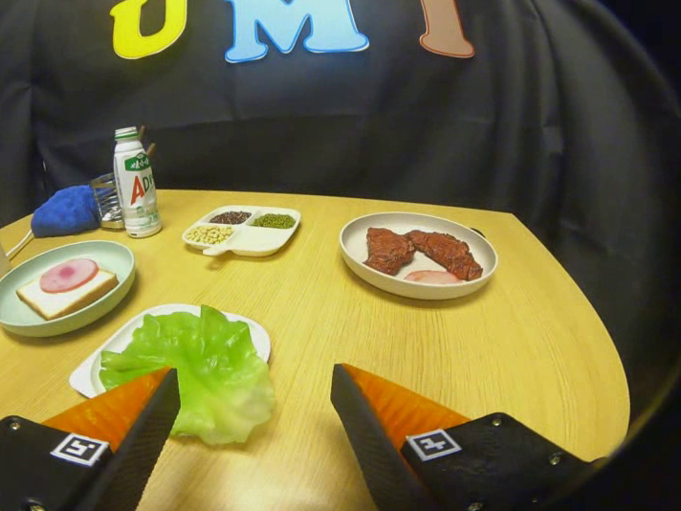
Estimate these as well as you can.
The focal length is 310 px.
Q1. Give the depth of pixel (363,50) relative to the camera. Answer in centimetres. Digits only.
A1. 55.4

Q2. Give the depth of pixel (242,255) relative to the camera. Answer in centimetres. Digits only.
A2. 38.6

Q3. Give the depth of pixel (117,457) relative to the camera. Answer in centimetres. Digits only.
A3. 5.4

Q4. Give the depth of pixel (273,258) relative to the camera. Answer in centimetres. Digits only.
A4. 39.1

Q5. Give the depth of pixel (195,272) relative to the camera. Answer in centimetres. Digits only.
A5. 34.7

